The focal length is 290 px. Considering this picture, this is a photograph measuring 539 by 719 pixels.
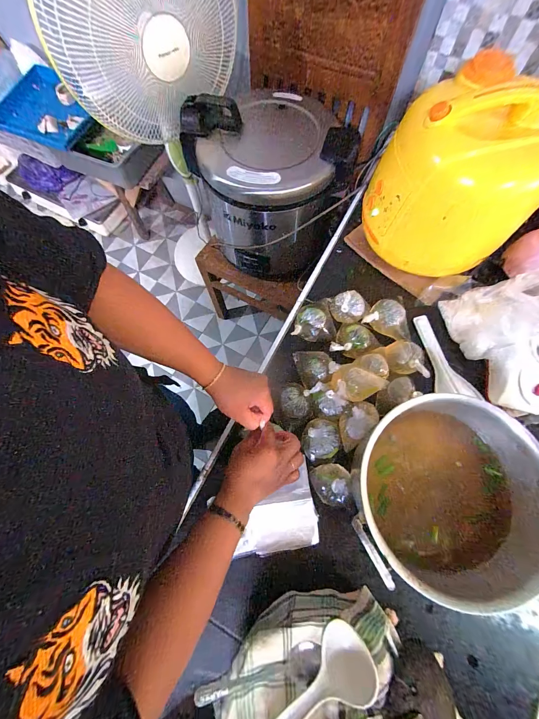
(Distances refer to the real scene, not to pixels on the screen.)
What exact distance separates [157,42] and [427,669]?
1186 millimetres

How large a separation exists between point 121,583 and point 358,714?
383 mm

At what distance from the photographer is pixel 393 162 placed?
533 mm

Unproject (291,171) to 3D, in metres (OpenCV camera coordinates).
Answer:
(0.052, -0.453, 0.693)

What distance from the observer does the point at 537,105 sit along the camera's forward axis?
0.430m

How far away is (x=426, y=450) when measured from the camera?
494 millimetres

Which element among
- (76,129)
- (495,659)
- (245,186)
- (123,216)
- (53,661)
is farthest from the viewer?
(123,216)

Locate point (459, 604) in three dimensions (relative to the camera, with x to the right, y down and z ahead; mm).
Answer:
(225, 290, 340)

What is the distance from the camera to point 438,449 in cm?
48.8

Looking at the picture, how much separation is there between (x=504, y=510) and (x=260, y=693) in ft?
1.368

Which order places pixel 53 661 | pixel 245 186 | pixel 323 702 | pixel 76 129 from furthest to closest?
pixel 76 129, pixel 245 186, pixel 323 702, pixel 53 661

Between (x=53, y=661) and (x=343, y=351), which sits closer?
(x=53, y=661)

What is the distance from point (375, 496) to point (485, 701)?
331mm

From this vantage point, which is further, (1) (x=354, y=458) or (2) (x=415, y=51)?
(2) (x=415, y=51)

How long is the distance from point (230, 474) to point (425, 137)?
0.610 meters

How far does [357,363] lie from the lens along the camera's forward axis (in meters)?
0.542

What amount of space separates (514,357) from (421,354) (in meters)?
0.149

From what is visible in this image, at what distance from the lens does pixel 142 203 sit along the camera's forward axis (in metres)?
1.688

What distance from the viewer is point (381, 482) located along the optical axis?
45.0 centimetres

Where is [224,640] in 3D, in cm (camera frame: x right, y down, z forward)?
(-7.1, 44.7, 45.6)

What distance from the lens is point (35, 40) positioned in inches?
43.29

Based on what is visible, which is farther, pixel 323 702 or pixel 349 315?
pixel 349 315

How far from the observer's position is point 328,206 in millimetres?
747
